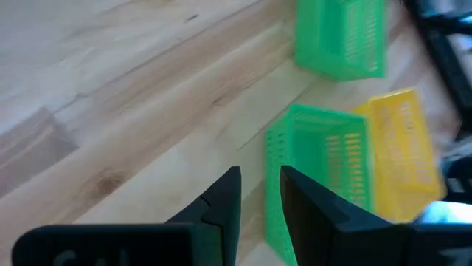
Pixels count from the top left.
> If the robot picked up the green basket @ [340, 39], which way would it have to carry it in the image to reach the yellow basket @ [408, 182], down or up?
down
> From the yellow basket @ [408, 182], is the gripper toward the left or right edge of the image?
left
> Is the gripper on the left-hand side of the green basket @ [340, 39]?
Yes.
